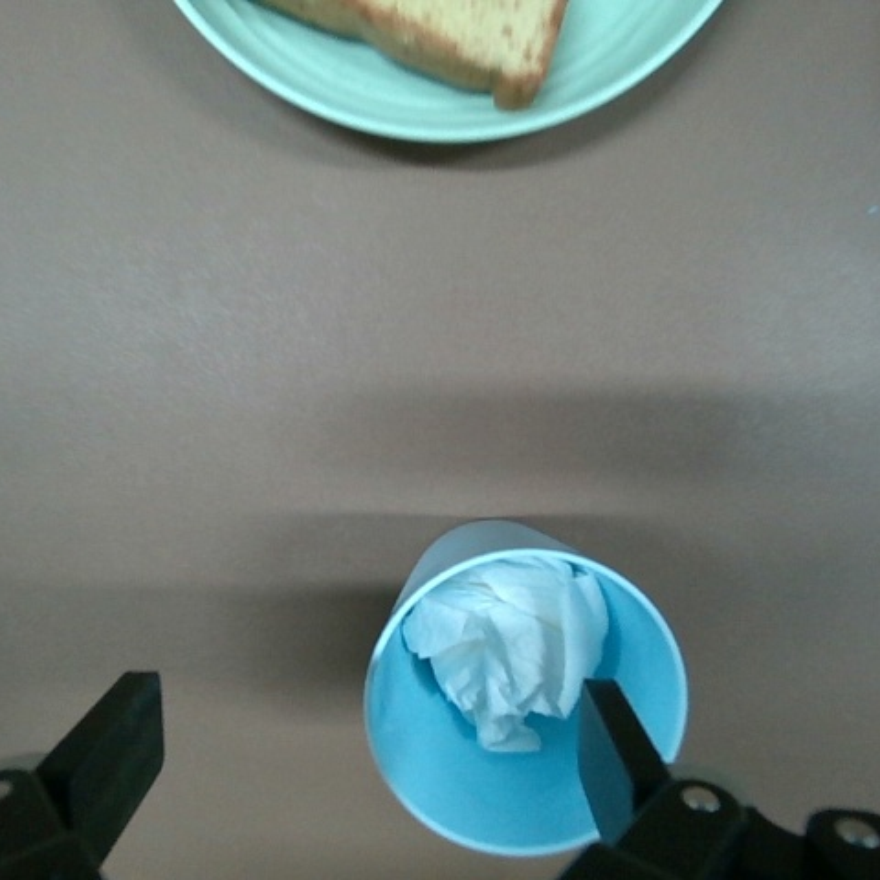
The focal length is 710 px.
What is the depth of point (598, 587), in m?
0.207
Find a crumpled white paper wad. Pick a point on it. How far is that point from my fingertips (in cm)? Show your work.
Where the fingertips would meet: pixel (371, 716), depth ≈ 16.4 cm
Crumpled white paper wad: pixel (512, 644), depth ≈ 20.7 cm
Ahead = object depth − fingertip depth = 20.7 − 16.4 = 4.3 cm
Right of the fingertips ≈ 3.8 cm
Down from the fingertips ≈ -0.5 cm
Distance = √(ahead² + right² + down²) = √(4.3² + 3.8² + (-0.5)²) = 5.8 cm
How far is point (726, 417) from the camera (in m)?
0.245
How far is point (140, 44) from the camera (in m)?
0.231
